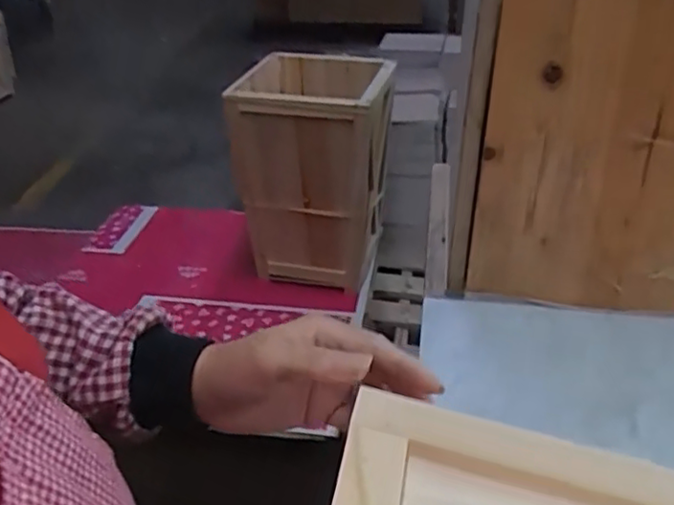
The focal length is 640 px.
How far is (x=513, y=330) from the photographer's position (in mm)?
711

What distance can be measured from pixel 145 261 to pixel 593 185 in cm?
96.3

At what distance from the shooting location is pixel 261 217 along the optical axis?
117.1 centimetres

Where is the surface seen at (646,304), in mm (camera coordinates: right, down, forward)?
(340, 57, 706)

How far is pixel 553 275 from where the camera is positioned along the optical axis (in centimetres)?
71.9

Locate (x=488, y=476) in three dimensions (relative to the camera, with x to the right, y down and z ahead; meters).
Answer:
(0.063, 0.093, 0.266)

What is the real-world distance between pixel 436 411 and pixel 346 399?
166 millimetres

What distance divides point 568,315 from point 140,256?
936 mm

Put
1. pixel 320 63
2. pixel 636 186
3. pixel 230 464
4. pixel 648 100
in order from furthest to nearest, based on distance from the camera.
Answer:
pixel 320 63 → pixel 230 464 → pixel 636 186 → pixel 648 100

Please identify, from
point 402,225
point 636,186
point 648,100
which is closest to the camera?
point 648,100

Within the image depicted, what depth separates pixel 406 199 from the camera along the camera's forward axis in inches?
71.28

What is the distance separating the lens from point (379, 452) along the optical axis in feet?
0.87

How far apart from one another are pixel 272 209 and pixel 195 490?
49.2 cm

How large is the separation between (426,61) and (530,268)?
1415 mm

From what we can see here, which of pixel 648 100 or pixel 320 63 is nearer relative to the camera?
pixel 648 100

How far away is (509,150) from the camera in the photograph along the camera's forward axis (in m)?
0.66

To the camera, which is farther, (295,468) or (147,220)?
(147,220)

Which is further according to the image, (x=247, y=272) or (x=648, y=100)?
(x=247, y=272)

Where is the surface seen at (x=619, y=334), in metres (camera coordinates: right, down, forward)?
(0.301, 0.087, 0.684)

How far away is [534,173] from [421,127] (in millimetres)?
1125

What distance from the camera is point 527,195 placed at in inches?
26.79

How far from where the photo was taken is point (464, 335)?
0.73 m

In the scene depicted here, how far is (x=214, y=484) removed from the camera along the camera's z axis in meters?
1.06
